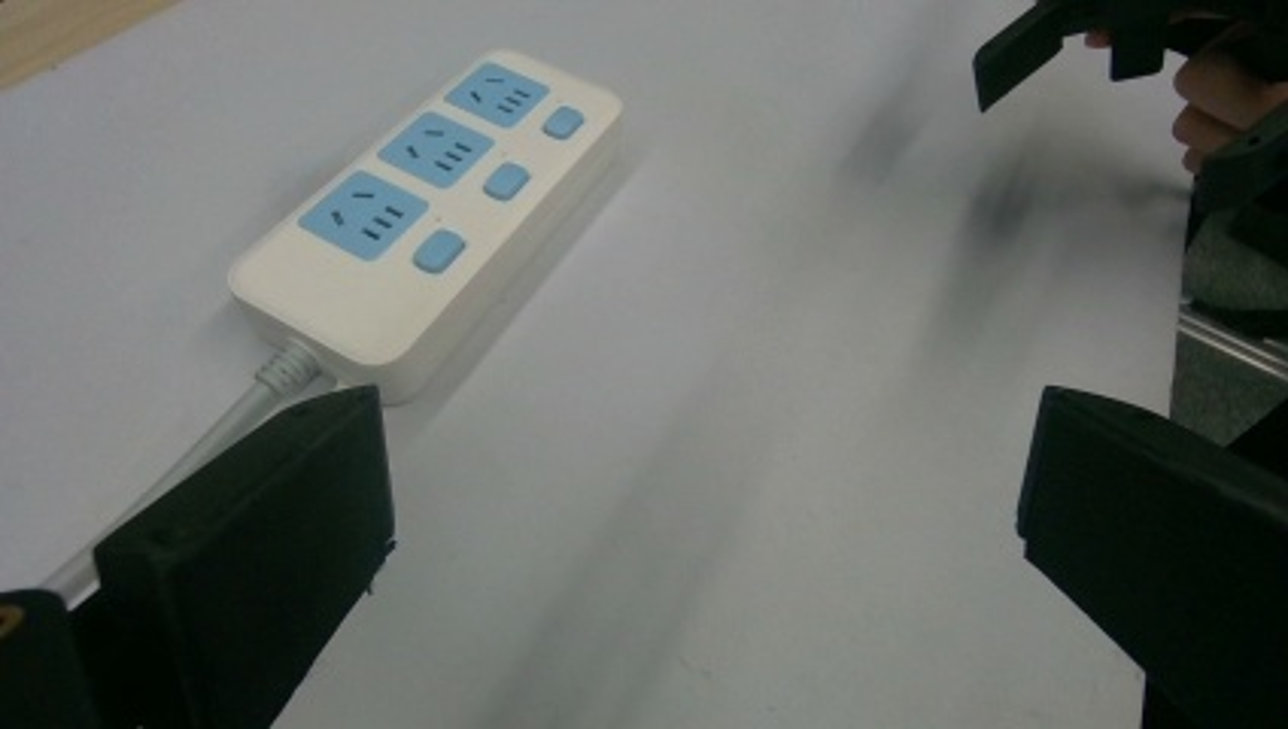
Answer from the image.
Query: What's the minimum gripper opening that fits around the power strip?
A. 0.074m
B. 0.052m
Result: A
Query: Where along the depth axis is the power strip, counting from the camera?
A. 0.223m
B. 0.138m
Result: A
